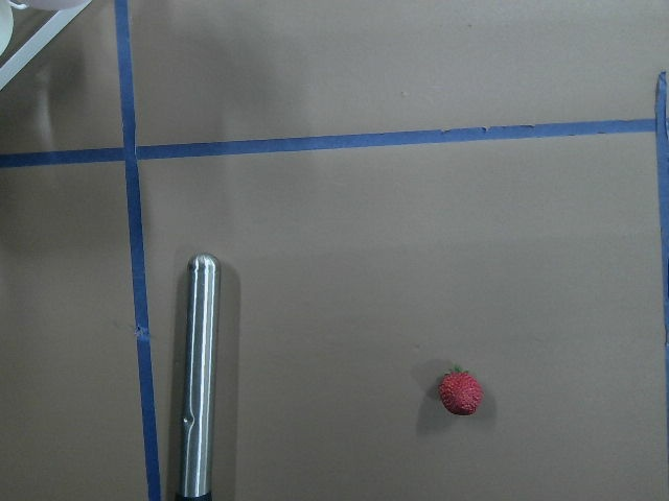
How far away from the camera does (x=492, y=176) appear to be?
0.36m

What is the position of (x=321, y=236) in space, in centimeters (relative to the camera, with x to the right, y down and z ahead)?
(-1.0, -1.3, 36.4)

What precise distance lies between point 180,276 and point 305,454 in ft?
0.54

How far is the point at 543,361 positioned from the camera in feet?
1.20

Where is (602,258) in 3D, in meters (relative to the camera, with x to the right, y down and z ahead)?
(0.201, 0.004, 0.365)

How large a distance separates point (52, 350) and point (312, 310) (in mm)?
197

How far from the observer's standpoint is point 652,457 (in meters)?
0.37

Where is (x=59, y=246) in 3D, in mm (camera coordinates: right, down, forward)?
(-206, -5, 362)

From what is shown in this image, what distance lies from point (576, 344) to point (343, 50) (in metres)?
0.28

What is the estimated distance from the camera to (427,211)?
1.193 feet

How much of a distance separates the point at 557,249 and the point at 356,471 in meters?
0.23

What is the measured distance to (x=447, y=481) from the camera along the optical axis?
369mm

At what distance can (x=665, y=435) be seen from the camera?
0.37 m

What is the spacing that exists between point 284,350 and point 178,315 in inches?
3.30

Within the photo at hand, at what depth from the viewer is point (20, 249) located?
36.2 cm

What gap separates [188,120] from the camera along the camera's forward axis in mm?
361

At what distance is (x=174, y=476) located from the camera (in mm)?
367

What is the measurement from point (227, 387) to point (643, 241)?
1.088 feet
